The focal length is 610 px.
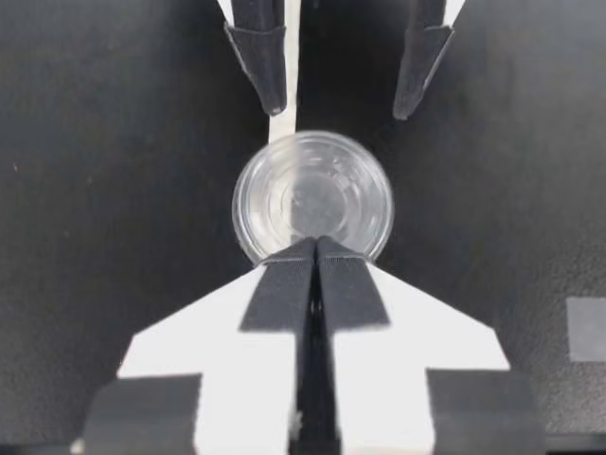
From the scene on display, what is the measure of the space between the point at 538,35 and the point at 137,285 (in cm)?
16.4

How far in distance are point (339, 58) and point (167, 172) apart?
0.071 metres

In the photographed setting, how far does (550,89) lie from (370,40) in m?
0.066

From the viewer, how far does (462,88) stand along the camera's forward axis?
21.1cm

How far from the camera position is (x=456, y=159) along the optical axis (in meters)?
0.206

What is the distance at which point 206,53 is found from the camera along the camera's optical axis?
8.23 inches

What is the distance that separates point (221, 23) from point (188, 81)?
0.081ft

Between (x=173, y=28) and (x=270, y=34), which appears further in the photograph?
(x=173, y=28)

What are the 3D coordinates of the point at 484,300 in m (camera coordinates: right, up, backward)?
(0.053, -0.025, -0.196)

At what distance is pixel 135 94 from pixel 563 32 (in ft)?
0.502

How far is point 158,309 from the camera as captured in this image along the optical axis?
0.190 metres

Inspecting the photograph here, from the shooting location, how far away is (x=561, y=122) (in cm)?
21.0

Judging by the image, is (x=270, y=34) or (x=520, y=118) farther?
(x=520, y=118)

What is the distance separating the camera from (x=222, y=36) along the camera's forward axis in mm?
211

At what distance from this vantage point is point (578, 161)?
20.8cm

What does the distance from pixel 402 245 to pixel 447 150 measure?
0.121ft

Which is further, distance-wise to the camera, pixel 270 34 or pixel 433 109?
pixel 433 109

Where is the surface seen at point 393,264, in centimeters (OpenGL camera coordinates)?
(2.3, -1.3, -19.7)

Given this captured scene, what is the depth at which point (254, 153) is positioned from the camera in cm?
20.2

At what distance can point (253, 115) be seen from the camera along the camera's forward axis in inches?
8.08

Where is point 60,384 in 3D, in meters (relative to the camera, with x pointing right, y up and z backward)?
(-0.080, -0.049, -0.184)
